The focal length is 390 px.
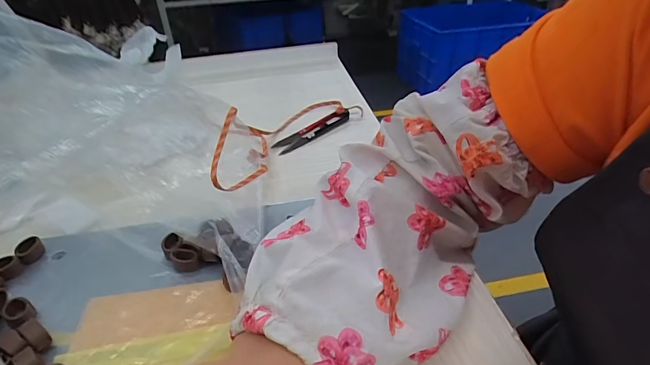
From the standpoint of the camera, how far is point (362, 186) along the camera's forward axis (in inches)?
8.75

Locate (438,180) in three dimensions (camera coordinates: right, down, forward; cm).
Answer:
(7.1, -0.1, 24.3)

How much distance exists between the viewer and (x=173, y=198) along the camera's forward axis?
342 millimetres

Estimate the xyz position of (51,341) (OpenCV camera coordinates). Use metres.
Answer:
(-0.165, 0.096, 0.234)

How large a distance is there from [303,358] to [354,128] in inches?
12.39

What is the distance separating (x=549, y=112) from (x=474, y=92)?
0.043 metres

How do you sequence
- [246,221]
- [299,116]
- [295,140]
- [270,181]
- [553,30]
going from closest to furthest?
[553,30] < [246,221] < [270,181] < [295,140] < [299,116]

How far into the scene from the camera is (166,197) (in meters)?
0.342

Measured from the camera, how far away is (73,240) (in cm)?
30.6

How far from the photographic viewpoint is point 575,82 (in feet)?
0.635

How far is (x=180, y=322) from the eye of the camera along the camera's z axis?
0.243 meters

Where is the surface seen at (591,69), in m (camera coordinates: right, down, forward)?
(0.128, -0.055, 0.187)

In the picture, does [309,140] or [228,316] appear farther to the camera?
[309,140]

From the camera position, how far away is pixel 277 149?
1.343 ft

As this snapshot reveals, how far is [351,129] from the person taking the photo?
1.453ft

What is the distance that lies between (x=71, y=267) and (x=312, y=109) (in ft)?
0.981

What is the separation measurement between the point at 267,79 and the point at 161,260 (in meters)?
0.350

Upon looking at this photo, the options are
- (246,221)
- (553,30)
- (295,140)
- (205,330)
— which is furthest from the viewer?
(295,140)

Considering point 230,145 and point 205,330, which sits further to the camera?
point 230,145

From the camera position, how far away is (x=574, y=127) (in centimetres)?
20.1

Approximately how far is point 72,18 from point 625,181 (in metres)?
2.550

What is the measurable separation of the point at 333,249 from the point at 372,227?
0.024 meters

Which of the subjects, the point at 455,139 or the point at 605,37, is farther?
the point at 455,139
